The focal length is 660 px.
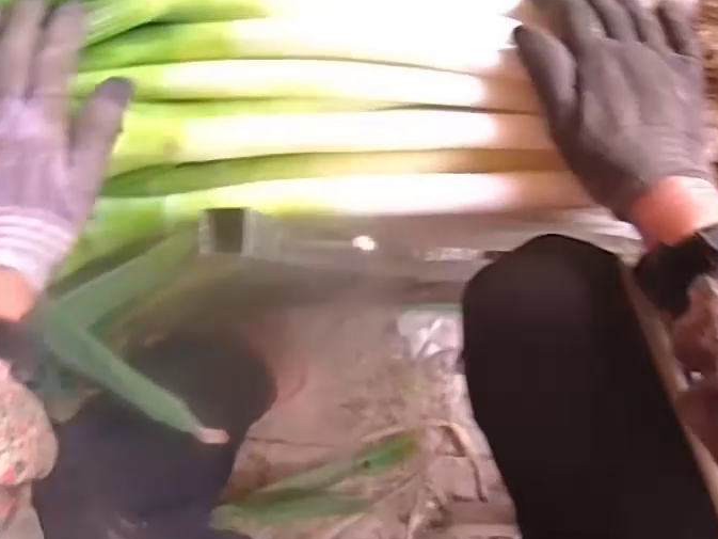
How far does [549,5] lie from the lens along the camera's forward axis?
35.9cm

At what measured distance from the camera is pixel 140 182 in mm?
398

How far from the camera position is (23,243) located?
308 millimetres

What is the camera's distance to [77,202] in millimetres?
325

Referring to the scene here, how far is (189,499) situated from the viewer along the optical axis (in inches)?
16.71

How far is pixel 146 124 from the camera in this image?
355mm
